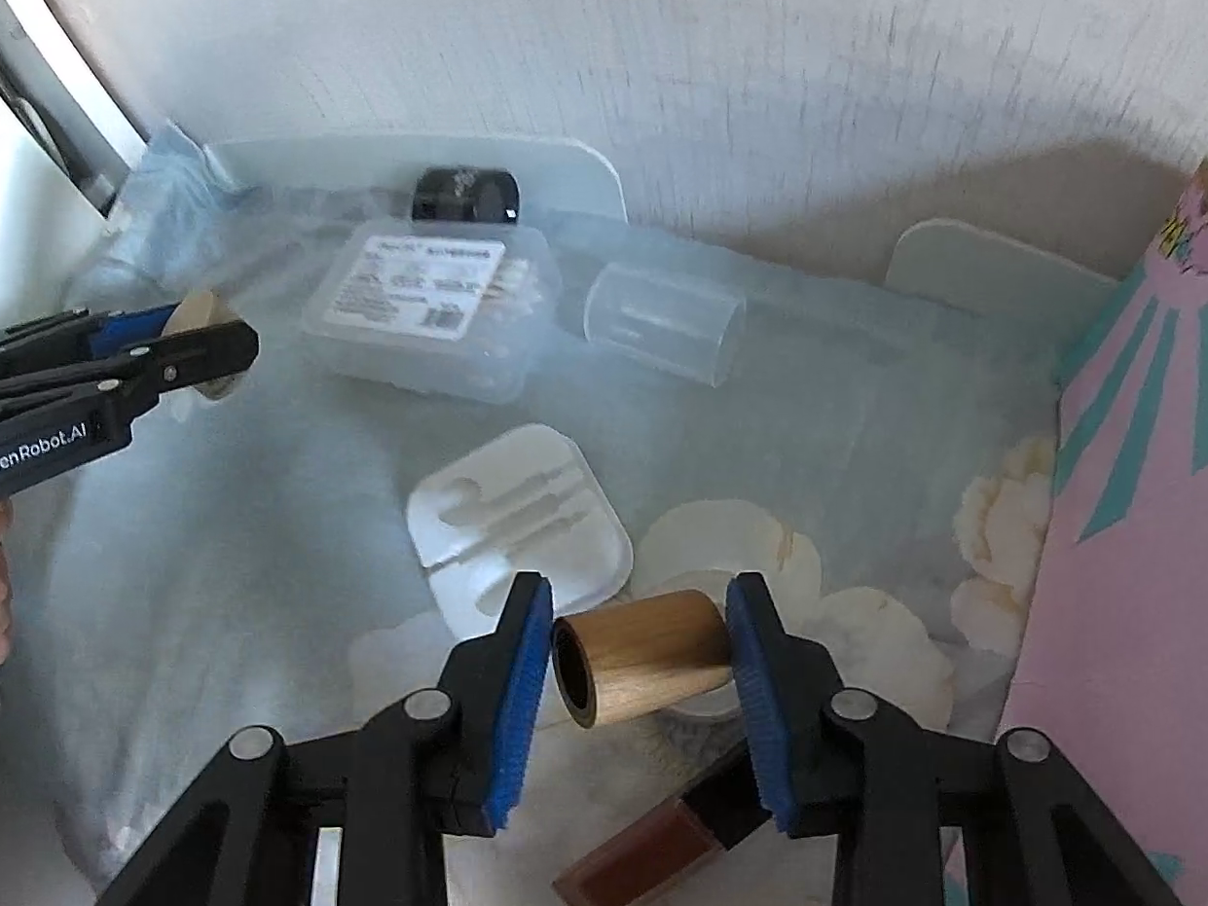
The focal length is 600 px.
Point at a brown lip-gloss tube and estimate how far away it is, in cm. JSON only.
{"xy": [654, 851], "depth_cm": 11.0}
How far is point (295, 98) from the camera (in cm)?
19.3
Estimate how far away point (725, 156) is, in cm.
16.4
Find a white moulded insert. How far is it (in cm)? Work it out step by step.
Location: (520, 521)
Edge pixels: (428, 581), (603, 493)
Apparent size = √((603 - 428)² + (581 - 493)²) = 196 px
True size ≈ 5.5 cm
Distance from the camera = focal length · true size / apparent size = 600 · 5.5 / 196 = 16.8 cm
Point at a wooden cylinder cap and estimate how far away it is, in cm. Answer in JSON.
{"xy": [646, 657], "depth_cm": 10.7}
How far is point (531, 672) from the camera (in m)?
0.093
